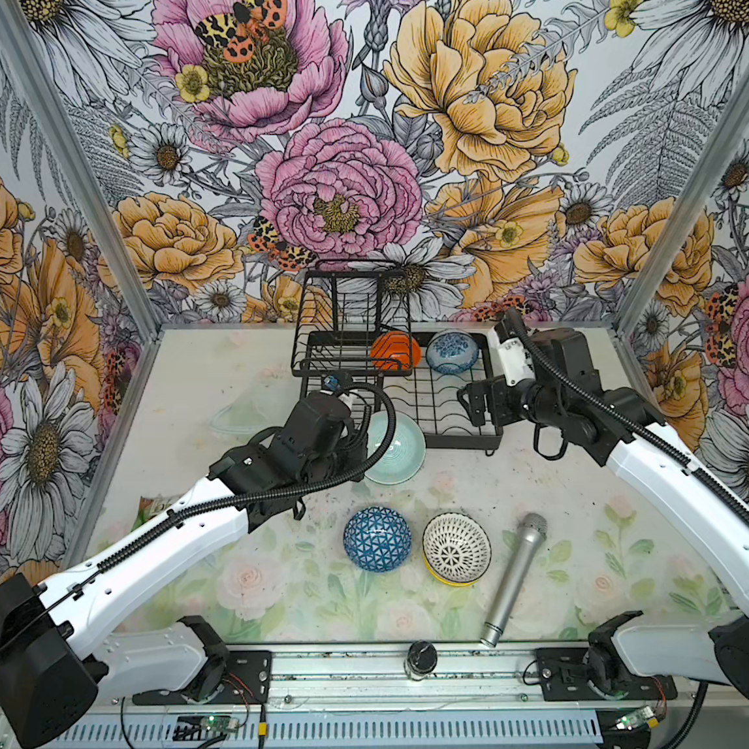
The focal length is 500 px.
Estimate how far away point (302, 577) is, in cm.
85.4
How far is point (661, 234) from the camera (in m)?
1.080
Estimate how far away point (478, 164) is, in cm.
96.9
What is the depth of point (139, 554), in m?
0.452
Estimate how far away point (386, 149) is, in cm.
93.9
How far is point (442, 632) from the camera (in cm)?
80.1
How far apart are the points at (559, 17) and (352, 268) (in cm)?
59.3
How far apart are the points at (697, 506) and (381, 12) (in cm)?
81.2
